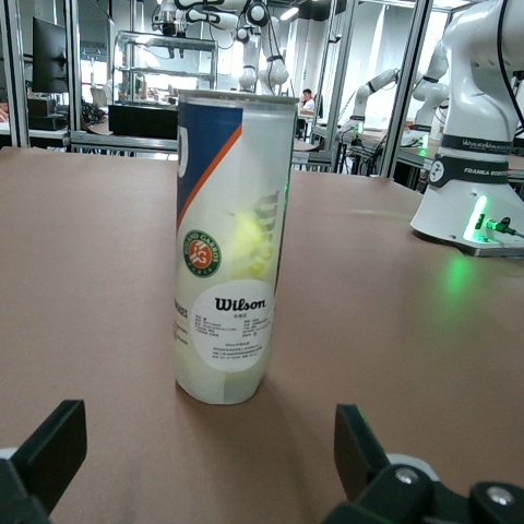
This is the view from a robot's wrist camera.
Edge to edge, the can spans 2.7 inches.
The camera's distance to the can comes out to 10.3 inches.
